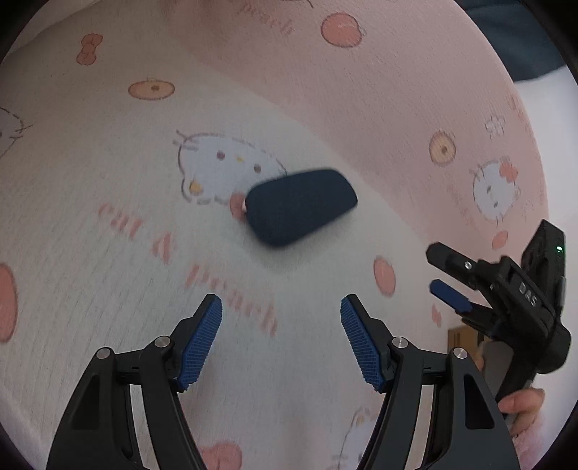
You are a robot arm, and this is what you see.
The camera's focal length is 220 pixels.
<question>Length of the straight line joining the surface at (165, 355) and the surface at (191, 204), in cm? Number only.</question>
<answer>13.5</answer>
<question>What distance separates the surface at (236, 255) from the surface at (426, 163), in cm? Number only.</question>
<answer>37.4</answer>
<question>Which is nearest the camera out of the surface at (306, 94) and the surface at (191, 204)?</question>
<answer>surface at (191, 204)</answer>
